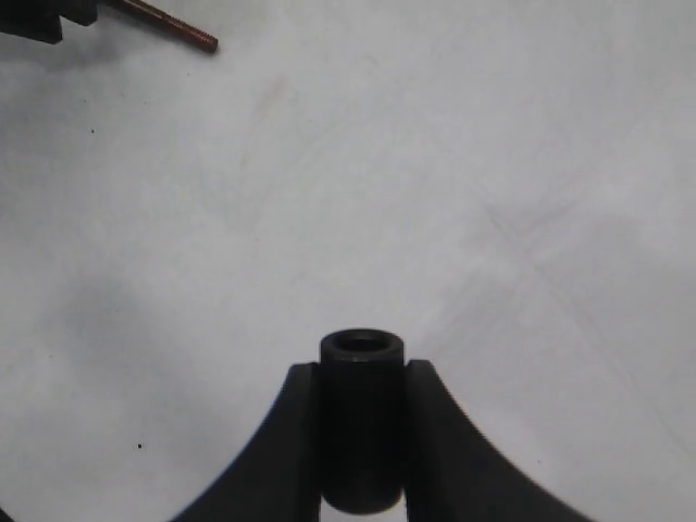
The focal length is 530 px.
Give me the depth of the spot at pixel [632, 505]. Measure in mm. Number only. 338
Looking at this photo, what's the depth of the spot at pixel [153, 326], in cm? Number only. 28.8
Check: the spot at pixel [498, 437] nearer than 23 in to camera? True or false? true
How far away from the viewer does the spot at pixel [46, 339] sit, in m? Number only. 0.279
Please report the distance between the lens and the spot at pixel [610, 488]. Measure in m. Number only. 0.335
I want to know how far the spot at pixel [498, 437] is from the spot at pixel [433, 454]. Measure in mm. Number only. 266
